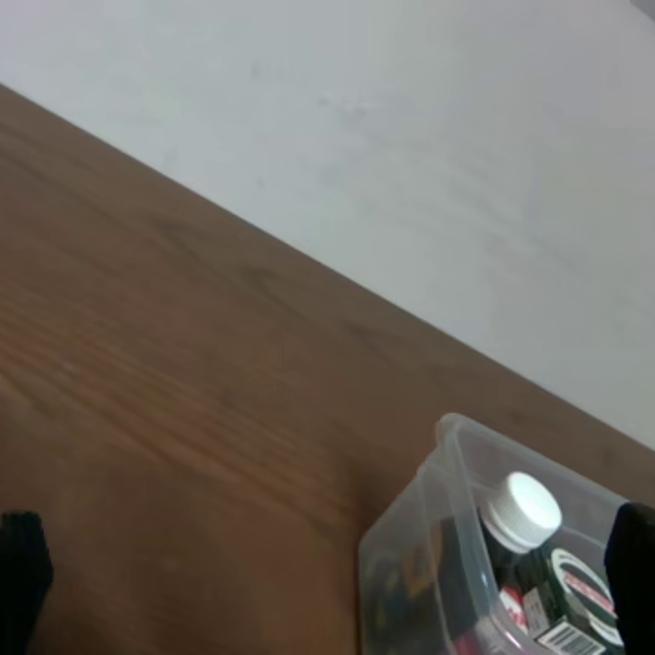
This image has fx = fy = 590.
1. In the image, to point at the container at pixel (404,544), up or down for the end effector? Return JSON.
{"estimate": "down"}
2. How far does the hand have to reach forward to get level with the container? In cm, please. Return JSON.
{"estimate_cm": 14}
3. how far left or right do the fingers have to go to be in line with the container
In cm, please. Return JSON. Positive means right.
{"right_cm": 5}
